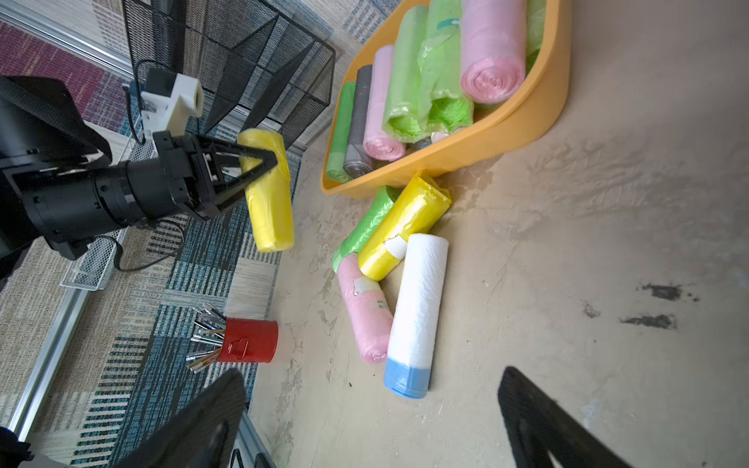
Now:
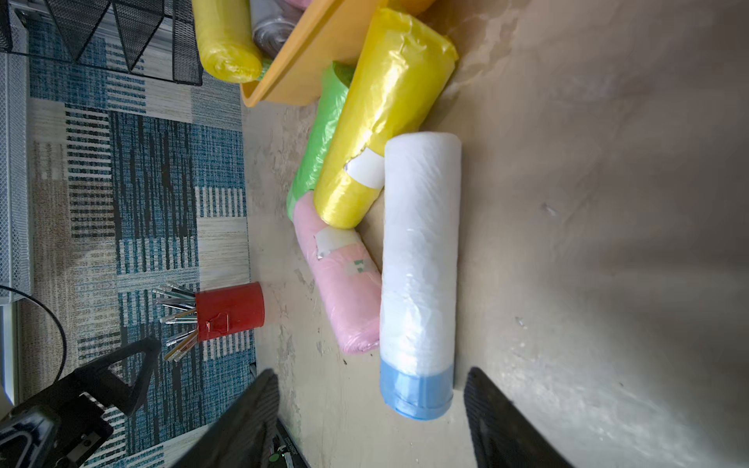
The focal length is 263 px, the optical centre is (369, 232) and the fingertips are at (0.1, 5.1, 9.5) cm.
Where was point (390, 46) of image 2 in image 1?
[419, 193]
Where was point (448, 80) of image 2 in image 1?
[445, 211]
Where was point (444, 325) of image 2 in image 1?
[428, 338]
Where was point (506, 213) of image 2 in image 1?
[466, 282]
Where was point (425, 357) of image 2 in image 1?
[415, 355]
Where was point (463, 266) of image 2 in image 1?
[442, 311]
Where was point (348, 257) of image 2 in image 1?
[374, 297]
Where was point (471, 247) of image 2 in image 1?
[447, 299]
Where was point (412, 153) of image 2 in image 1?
[423, 244]
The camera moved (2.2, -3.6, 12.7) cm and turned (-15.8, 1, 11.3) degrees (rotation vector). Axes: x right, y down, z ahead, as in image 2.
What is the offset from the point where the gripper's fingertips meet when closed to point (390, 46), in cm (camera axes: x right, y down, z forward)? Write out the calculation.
Match in image 1: (419, 193)
Lens distortion: small, but non-square pixels can throw off triangulation
Estimated depth ≈ 13.2 cm
Right of the camera ≈ 1.1 cm
Down from the camera ≈ -8.7 cm
Offset = (right, down, depth) - fingertips = (1.1, -8.7, 13.2) - (0.1, 5.1, 9.5) = (1.0, -13.8, 3.7) cm
Would closing now pinch that exact spot? no
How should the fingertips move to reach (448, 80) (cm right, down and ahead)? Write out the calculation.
Match in image 1: (445, 211)
Lens distortion: small, but non-square pixels can throw off triangulation
Estimated depth ≈ 14.9 cm
Right of the camera ≈ 4.4 cm
Down from the camera ≈ -8.0 cm
Offset = (right, down, depth) - fingertips = (4.4, -8.0, 14.9) - (0.1, 5.1, 9.5) = (4.3, -13.1, 5.4) cm
Would closing now pinch that exact spot? no
